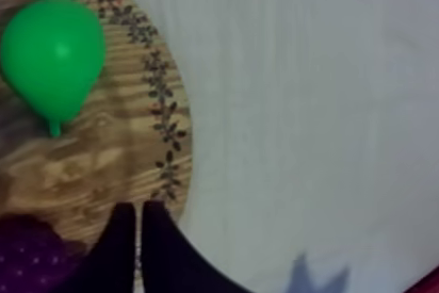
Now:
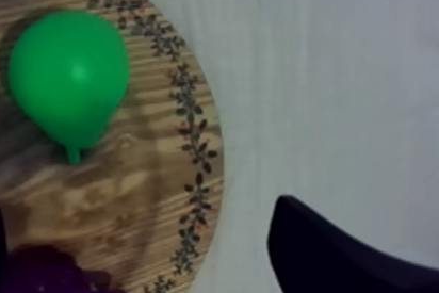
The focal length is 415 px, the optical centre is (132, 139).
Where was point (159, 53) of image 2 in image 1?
[134, 41]
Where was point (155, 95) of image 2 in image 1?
[129, 78]
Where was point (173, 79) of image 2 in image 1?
[146, 64]
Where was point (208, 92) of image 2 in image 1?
[178, 77]
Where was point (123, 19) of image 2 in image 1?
[102, 9]
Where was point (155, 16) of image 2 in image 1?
[131, 7]
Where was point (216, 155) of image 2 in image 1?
[185, 134]
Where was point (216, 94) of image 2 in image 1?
[186, 80]
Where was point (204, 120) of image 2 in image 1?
[174, 103]
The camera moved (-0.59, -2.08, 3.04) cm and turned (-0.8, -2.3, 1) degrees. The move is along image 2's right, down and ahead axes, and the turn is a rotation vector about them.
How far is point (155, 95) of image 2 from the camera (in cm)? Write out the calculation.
Same point in image 1: (129, 78)
Lens distortion: small
Without the rotation = (129, 78) rotated by (0.8, 2.3, -1) degrees = (145, 72)
Parallax in y = 72 - 95 = -23 px
Pixels from centre = 72 - 139 = -67 px
Depth = (focal length * move down - pixels from centre * move ahead) / parallax = (415 * (-2.08) - (-67) * 3.04) / (-23) = (-863.2 - (-203.68)) / (-23) = -659.52 / (-23) = 28.7 cm
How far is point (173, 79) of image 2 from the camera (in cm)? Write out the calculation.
Same point in image 1: (146, 64)
Lens distortion: small
Without the rotation = (146, 64) rotated by (0.8, 2.3, -1) degrees = (161, 57)
Parallax in y = 57 - 79 = -22 px
Pixels from centre = 57 - 139 = -82 px
Depth = (focal length * move down - pixels from centre * move ahead) / parallax = (415 * (-2.08) - (-82) * 3.04) / (-22) = (-863.2 - (-249.28)) / (-22) = -613.92 / (-22) = 27.9 cm
